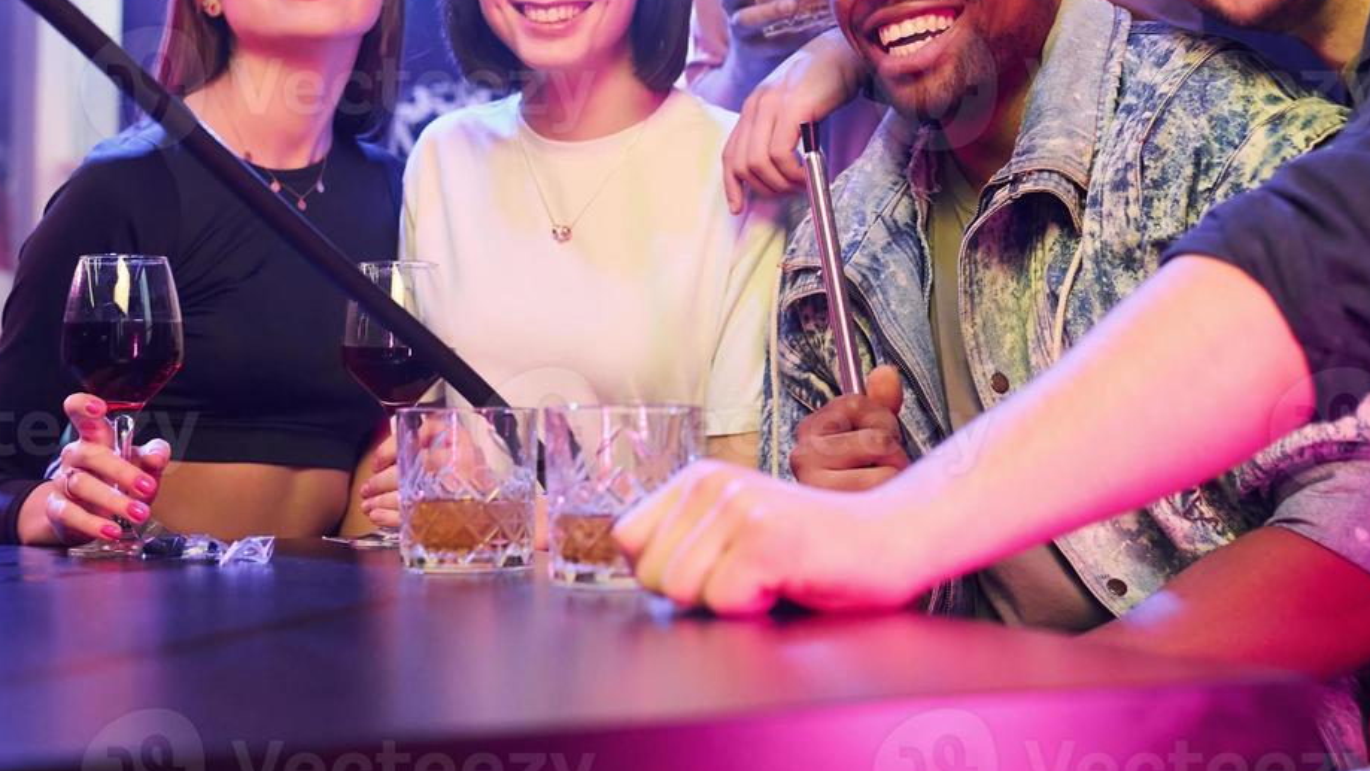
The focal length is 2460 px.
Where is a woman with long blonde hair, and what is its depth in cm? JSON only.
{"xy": [231, 275], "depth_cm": 210.9}
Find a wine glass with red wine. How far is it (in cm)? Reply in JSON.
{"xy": [121, 349], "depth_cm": 154.1}
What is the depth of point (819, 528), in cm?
103.9
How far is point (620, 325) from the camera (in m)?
2.03
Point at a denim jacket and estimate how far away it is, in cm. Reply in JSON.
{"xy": [1078, 266], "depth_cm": 161.8}
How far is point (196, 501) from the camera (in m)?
2.00
